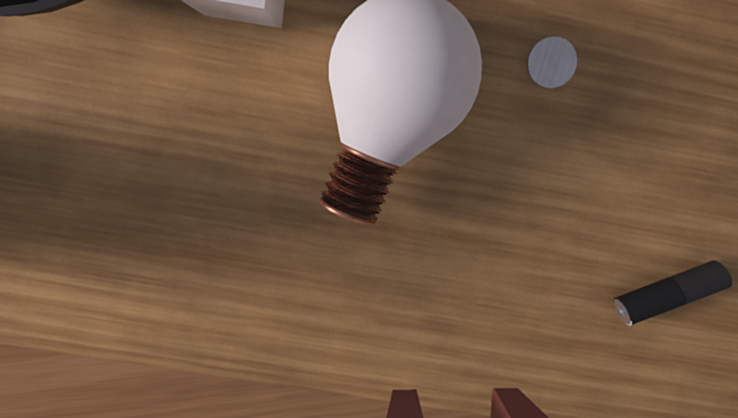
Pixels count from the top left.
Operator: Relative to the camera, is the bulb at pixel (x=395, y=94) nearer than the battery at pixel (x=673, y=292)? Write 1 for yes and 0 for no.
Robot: 1
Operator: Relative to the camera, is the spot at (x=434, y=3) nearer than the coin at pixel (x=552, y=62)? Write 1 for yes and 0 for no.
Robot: 1
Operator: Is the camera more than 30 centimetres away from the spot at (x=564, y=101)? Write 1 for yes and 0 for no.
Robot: 0
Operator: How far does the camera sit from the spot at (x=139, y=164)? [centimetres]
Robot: 21.4 centimetres
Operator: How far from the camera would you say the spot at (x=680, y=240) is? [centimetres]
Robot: 23.0 centimetres
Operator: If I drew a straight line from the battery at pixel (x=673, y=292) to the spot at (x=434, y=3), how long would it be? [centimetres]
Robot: 17.3 centimetres
